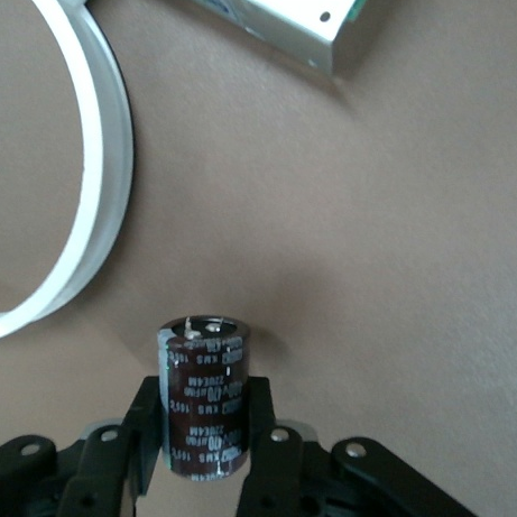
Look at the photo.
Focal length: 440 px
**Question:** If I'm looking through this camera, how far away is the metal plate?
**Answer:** 11.5 cm

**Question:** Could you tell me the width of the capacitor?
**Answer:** 2.7 cm

